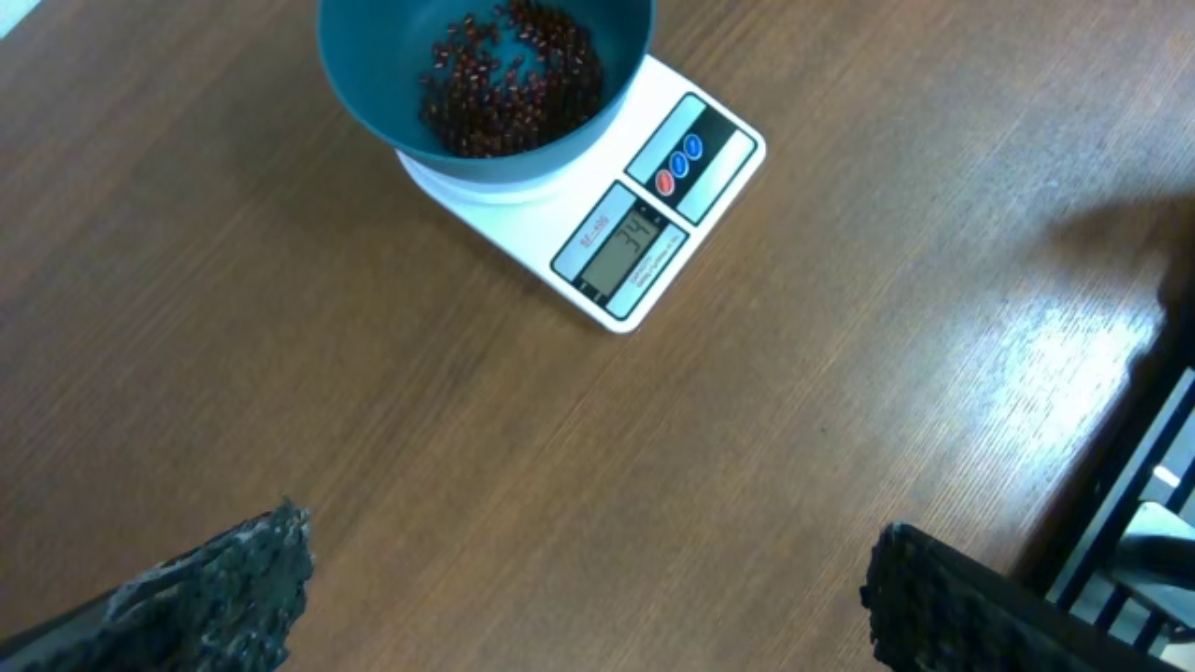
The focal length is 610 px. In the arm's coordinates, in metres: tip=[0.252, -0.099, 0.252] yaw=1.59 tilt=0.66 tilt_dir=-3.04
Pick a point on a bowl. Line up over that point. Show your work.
Bowl: pixel (374, 75)
Going straight down, the gripper lands at: (627, 486)
Error right in the picture ≈ -0.136 m
Error up in the picture ≈ 0.220 m
Picture right, in the arm's axes = (cos(yaw), sin(yaw)) = (cos(1.59), sin(1.59)) = (-0.019, 1.000)
Picture up, in the arm's axes = (-sin(yaw), cos(yaw)) = (-1.000, -0.019)
Move = error right × picture right + error up × picture up = -0.136 × (-0.019, 1.000) + 0.220 × (-1.000, -0.019) = (-0.217, -0.140) m
Target = tip + move = (0.252, -0.099) + (-0.217, -0.140) = (0.035, -0.239) m
Distance to move = √((-0.217)² + (-0.140)²) = 0.258 m
Lined up before the move (within 0.02 m)? 0.258 ≥ 0.02, so no
